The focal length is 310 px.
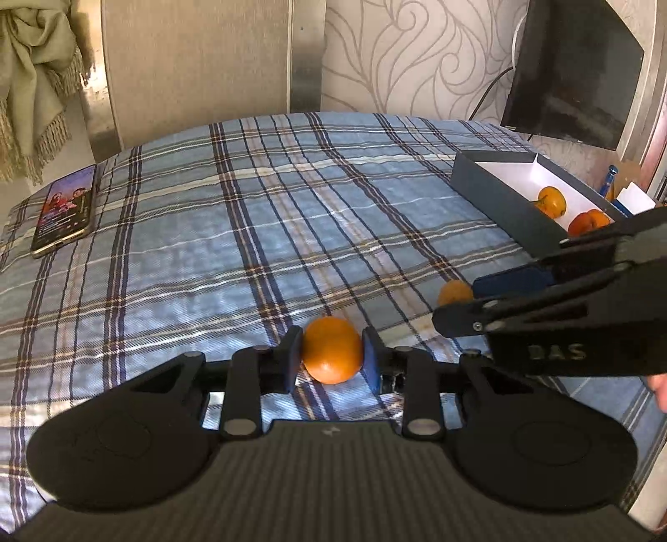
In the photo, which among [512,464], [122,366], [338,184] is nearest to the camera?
[512,464]

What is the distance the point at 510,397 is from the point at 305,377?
0.109m

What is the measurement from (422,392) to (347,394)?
0.081m

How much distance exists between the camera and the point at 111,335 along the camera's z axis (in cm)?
15.4

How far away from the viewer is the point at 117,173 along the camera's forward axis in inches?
11.51

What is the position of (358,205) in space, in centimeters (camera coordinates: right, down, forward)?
(2.3, -4.9, 26.9)

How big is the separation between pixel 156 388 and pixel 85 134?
486 millimetres

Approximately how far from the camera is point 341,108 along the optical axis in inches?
21.55

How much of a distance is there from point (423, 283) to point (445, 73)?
1.894 ft

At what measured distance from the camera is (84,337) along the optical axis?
0.149 meters

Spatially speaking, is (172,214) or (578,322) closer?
(578,322)

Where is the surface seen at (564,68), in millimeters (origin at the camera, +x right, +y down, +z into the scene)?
(608, -508, 521)

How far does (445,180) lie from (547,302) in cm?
25.5

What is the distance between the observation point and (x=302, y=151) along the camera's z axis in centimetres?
34.2

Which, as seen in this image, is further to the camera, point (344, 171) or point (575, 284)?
point (344, 171)

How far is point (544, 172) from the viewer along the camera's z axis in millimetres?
340

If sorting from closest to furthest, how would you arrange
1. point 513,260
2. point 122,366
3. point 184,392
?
point 184,392 < point 122,366 < point 513,260

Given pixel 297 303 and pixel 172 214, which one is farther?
pixel 172 214

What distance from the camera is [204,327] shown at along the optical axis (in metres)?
0.169

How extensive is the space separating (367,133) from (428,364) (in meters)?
0.366

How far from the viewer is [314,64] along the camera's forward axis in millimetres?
417

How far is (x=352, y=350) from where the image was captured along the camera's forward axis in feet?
0.439

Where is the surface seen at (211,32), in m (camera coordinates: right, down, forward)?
(-0.175, -0.332, 0.334)
